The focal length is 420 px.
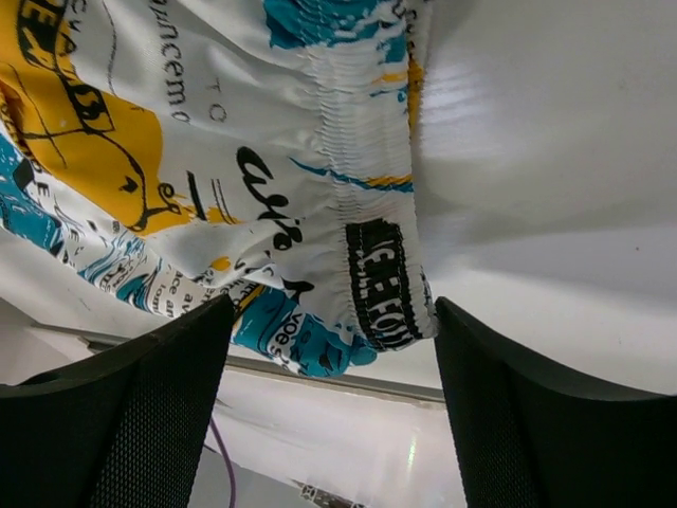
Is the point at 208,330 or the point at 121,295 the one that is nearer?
the point at 208,330

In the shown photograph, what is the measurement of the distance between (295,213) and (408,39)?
6.0 cm

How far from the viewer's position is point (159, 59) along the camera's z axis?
0.10 m

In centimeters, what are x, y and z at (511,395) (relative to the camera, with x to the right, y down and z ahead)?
(3.1, 2.7, 7.8)

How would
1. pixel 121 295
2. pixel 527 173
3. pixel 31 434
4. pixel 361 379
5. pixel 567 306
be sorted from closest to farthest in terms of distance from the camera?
pixel 31 434, pixel 527 173, pixel 567 306, pixel 121 295, pixel 361 379

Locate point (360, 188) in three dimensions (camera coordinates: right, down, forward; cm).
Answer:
(0.4, -1.9, 12.5)

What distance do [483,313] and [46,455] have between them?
0.16 meters

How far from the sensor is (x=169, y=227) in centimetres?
13.2

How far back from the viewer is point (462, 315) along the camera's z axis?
123mm

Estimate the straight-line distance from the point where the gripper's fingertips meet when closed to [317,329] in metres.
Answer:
0.01

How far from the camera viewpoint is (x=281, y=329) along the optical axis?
156 millimetres

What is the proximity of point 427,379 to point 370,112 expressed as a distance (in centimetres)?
18.8

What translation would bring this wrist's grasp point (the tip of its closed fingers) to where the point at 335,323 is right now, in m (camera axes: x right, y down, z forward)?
(0.002, 0.005, -0.008)

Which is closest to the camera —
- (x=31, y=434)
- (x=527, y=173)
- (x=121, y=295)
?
(x=31, y=434)

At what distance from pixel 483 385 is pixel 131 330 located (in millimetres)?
433

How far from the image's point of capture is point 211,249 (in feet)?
0.46

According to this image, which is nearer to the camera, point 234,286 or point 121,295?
point 234,286

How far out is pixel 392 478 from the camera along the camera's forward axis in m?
0.47

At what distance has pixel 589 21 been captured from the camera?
0.289ft

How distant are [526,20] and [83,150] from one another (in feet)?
0.40

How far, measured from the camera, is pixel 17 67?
0.333ft

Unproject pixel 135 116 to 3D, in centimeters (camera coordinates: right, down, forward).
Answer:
(-6.0, -3.8, 11.6)

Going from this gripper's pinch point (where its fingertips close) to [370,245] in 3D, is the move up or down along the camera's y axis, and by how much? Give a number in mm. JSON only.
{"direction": "up", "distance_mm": 21}

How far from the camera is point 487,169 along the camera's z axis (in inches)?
4.94

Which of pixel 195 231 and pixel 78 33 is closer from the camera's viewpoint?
pixel 78 33

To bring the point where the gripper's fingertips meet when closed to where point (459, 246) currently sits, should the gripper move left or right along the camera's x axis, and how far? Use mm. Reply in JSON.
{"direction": "right", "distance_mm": 47}

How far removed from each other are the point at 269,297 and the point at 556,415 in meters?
0.12
